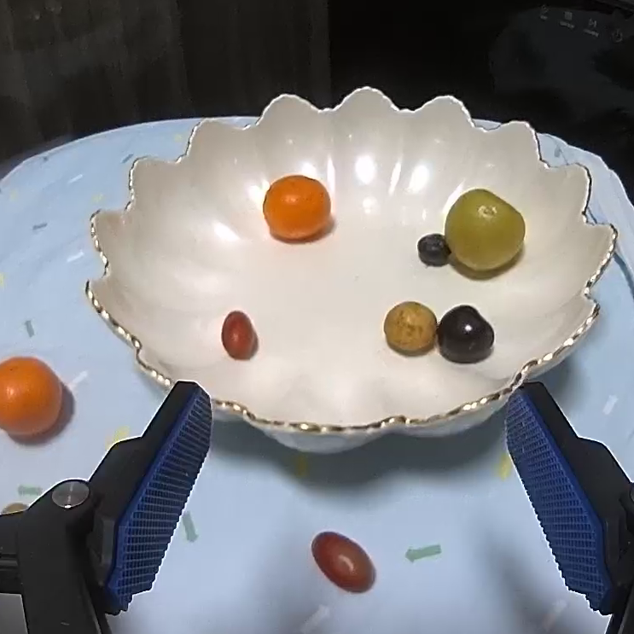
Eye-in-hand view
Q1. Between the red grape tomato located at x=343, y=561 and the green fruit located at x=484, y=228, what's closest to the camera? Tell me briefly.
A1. The red grape tomato is nearer.

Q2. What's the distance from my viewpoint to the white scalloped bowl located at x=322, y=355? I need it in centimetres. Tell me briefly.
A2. Somewhere near 27.6cm.

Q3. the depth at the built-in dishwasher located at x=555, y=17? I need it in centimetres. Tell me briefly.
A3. That's 45.6cm.

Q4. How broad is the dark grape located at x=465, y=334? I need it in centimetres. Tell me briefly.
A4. I'd say 2.9cm.

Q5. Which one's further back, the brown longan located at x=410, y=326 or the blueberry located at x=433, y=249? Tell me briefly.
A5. I'd go with the blueberry.

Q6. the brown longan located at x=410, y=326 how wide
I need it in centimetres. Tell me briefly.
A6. My estimate is 2.7cm.

